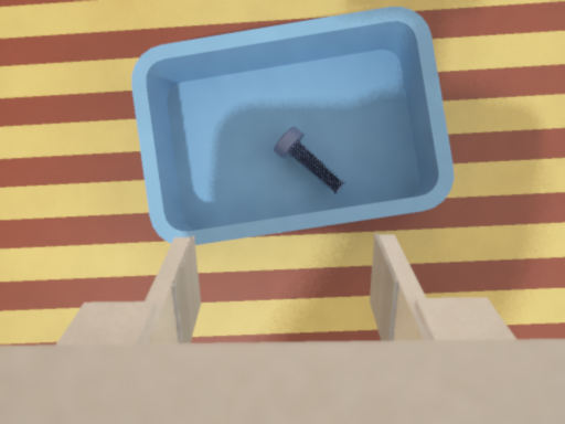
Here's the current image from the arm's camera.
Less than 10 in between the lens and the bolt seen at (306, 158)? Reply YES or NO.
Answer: YES
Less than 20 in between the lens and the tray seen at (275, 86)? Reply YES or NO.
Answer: YES
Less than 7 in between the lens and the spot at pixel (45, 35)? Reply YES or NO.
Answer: NO
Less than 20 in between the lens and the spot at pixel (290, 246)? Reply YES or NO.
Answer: YES
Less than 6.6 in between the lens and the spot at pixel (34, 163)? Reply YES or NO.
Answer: NO
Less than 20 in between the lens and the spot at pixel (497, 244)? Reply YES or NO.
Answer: YES
